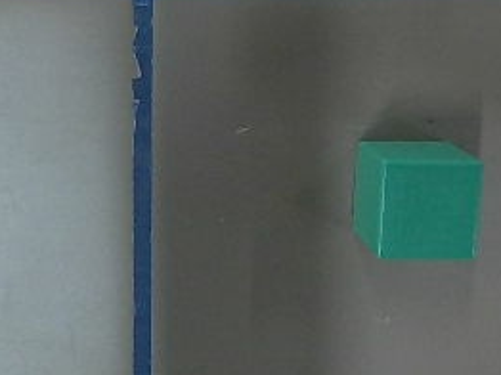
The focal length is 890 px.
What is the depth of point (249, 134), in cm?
45.8
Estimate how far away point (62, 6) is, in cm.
43.9
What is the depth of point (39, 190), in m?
0.456
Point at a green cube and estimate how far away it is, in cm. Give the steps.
Location: (417, 188)
Endpoints: (354, 200), (479, 200)
Span in pixels = 479 − 354 = 125 px
True span ≈ 6.1 cm
Depth = focal length × true span ÷ span in pixels = 890 × 6.1 ÷ 125 = 43.4 cm
